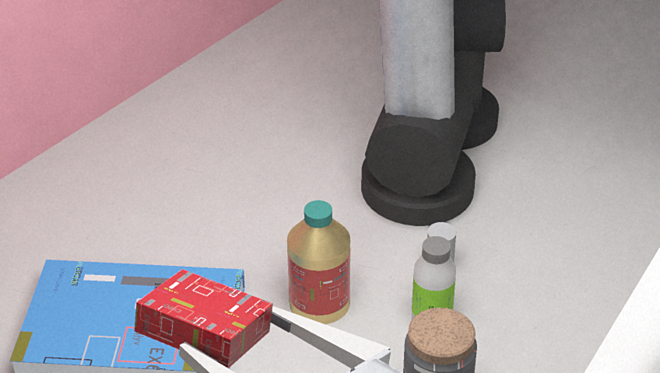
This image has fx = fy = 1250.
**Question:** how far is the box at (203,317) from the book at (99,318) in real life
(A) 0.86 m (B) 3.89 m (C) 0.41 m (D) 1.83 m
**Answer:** (C)

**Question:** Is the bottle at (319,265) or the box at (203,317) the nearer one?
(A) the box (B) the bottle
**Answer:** (A)

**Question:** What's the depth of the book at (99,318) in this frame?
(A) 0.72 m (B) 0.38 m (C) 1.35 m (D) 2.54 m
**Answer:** (C)

